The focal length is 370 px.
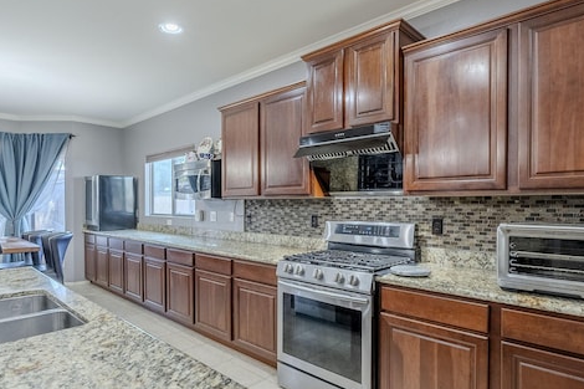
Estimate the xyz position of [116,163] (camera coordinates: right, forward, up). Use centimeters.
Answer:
(-289, 606, 50)

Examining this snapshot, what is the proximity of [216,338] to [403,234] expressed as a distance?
1.93 metres

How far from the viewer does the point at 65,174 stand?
556cm

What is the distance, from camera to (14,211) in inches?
211

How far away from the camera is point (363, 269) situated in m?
2.11

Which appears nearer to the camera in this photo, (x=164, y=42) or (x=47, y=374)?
(x=47, y=374)

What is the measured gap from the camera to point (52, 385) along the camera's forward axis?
31.4 inches

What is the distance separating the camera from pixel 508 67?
6.34 ft

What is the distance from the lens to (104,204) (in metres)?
5.22

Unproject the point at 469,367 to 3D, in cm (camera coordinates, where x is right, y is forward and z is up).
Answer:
(85, 173, -83)

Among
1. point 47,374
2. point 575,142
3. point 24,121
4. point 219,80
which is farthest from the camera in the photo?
point 24,121

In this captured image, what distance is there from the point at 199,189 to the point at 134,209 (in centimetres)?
221

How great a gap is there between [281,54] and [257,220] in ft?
5.23

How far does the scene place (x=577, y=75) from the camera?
5.69 feet

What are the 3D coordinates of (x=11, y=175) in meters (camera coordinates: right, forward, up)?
(-4.06, 5.34, 0.26)

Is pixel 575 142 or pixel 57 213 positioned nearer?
pixel 575 142

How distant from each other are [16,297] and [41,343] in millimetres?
702

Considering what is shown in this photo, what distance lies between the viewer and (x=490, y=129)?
198cm

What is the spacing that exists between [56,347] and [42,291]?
74cm

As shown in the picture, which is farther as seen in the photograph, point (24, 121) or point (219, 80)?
point (24, 121)

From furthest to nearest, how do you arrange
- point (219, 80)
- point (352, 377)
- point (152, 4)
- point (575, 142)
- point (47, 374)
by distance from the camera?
1. point (219, 80)
2. point (152, 4)
3. point (352, 377)
4. point (575, 142)
5. point (47, 374)

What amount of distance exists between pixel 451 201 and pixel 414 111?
2.10 feet

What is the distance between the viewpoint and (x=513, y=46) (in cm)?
192
